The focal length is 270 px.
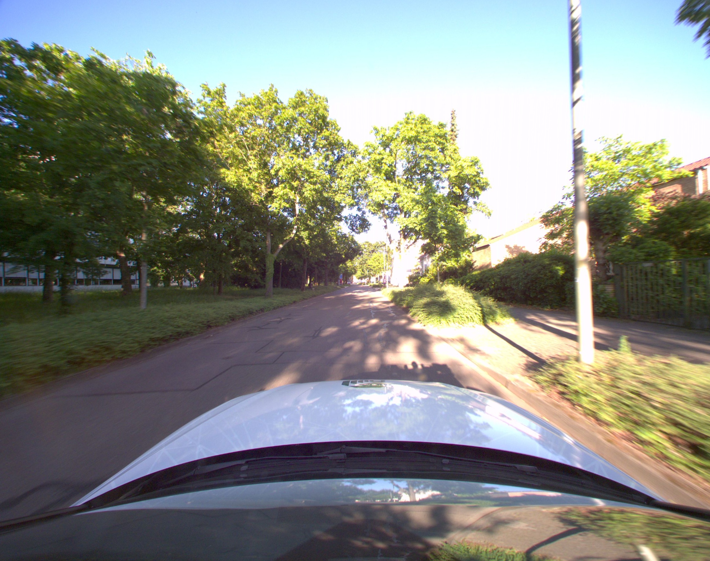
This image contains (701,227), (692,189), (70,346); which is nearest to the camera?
(70,346)

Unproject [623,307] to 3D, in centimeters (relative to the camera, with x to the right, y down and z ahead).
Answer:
(785, 85, 791)

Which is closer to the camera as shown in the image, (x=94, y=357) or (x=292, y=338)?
(x=94, y=357)

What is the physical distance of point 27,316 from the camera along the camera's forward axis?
973 cm

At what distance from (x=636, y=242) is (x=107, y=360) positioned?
15488 millimetres

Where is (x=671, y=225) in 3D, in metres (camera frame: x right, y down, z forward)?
(9.36, -1.59, 7.99)

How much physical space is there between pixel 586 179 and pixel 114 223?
14590 mm

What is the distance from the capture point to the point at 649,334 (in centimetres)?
597

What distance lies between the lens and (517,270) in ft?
41.3

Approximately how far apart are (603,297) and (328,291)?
32.4m

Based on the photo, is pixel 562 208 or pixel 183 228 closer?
pixel 562 208

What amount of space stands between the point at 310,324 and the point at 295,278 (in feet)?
111

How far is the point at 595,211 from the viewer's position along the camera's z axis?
8708 millimetres

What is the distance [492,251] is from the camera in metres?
21.8

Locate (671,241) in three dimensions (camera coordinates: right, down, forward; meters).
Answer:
(10.05, -1.18, 8.56)

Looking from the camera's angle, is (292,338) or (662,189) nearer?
(292,338)

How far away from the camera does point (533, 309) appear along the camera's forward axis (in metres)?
10.9

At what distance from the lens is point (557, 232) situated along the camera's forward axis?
12.6 meters

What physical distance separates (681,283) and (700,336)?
4.81 feet

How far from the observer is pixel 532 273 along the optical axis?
10.7m

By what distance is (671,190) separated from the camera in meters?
12.9

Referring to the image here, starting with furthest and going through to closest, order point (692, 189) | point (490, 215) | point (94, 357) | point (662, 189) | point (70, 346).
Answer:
point (490, 215) > point (662, 189) > point (692, 189) > point (94, 357) > point (70, 346)

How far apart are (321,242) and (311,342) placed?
24970 millimetres
